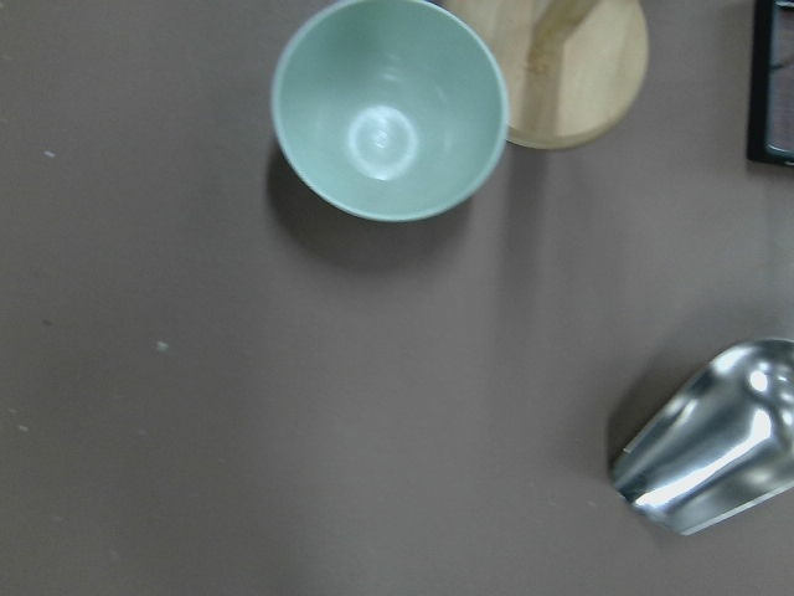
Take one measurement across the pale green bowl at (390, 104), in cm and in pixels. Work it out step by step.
Physical size ~ 13.4 cm
Edges: (272, 110), (508, 110)
Size in the image = 508 - 272 = 236 px
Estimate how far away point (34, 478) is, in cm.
33.4
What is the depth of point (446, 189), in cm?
34.5
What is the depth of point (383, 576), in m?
0.357
